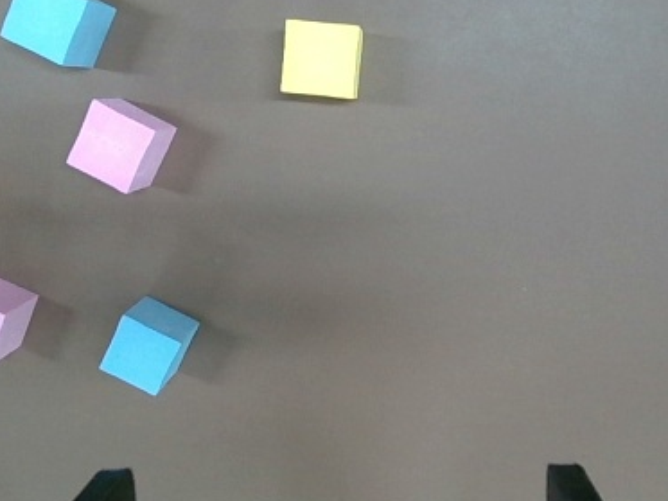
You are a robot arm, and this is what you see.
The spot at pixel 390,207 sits 65.8 cm from the camera.
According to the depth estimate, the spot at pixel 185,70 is 65.1 cm from the camera.
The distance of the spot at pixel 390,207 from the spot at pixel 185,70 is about 22.9 cm.
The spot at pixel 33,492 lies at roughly 77.1 cm from the camera.
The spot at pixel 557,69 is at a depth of 61.2 cm.
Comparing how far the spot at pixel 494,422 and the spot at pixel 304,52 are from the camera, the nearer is the spot at pixel 304,52.
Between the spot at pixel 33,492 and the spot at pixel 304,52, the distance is 54.9 cm.
